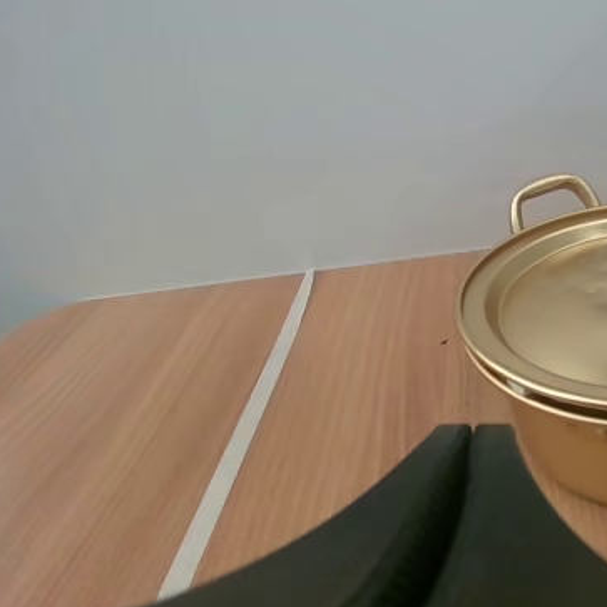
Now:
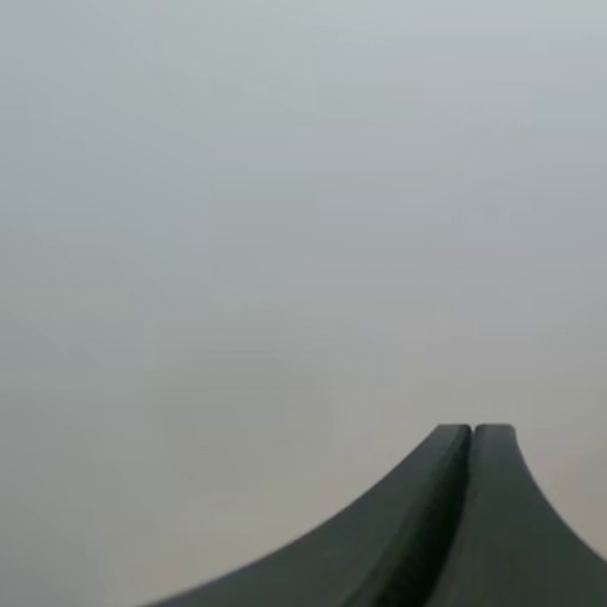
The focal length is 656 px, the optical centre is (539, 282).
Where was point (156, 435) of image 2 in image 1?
[39, 78]
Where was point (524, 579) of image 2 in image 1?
on the gripper
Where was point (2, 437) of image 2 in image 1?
out of view
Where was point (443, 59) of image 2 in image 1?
out of view
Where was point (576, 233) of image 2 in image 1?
out of view
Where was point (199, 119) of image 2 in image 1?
out of view
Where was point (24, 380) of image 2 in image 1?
out of view
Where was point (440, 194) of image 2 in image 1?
out of view
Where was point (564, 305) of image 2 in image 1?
out of view
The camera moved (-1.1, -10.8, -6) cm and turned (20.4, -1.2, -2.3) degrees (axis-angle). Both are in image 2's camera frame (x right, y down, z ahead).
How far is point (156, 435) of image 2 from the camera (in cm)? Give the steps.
Match in image 1: (39, 78)
Lens distortion: too large to triangulate
Depth by eye ≈ 49.7 cm
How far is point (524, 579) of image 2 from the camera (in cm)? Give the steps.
Match in image 1: it moves with the camera, so can't triangulate
Depth by eye ≈ 6.2 cm
